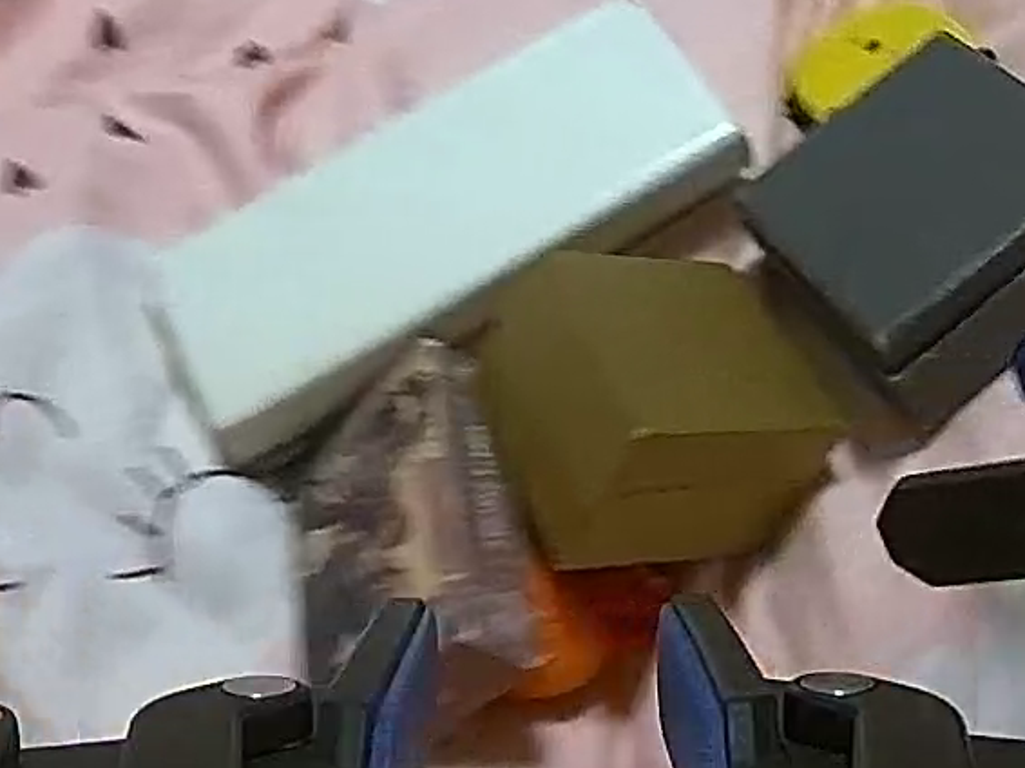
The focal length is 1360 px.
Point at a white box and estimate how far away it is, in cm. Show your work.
Position in the image: (567, 149)
Endpoints: (180, 375), (694, 73)
Apparent size = √((694 − 180)² + (375 − 73)²) = 596 px
Real size ≈ 15.0 cm
Distance = focal length × real size / apparent size = 1360 × 15.0 / 596 = 34.2 cm
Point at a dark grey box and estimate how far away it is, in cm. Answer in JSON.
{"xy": [951, 214], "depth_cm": 29.2}
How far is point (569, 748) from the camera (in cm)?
29.8
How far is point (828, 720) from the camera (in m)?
0.104
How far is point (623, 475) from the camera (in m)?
0.271
